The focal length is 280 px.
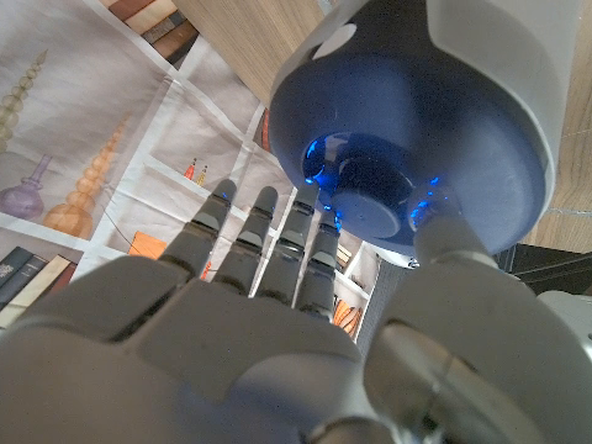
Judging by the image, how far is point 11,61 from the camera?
360 millimetres

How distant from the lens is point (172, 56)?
1.626 ft

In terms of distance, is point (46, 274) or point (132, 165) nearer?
point (46, 274)

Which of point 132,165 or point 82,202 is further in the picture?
point 132,165

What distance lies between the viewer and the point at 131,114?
46.1 centimetres

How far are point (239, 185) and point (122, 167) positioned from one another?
22.7cm

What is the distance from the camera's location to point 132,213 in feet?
1.557

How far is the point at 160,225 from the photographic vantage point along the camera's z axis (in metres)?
0.509

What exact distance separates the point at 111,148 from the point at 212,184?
0.183 m

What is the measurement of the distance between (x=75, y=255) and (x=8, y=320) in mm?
108

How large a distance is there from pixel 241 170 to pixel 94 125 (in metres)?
0.270

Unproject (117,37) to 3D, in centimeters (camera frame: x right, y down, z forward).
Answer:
(-27.7, -26.4, 43.7)

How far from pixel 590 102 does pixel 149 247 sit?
0.682m

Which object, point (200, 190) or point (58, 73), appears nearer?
point (58, 73)

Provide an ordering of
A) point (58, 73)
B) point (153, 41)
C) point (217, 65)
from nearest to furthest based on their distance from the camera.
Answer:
point (58, 73) < point (153, 41) < point (217, 65)

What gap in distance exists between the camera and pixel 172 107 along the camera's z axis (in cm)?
50.4

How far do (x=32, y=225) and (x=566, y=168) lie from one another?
2.744 feet

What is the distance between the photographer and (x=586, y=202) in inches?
20.77

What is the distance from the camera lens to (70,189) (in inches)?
16.23

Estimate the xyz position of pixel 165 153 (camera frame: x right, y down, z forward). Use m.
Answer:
(-0.237, -0.114, 0.505)

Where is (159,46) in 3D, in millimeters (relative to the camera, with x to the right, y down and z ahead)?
(-233, -277, 481)

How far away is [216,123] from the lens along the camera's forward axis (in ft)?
1.877

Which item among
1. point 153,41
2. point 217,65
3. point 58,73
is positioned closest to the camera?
point 58,73
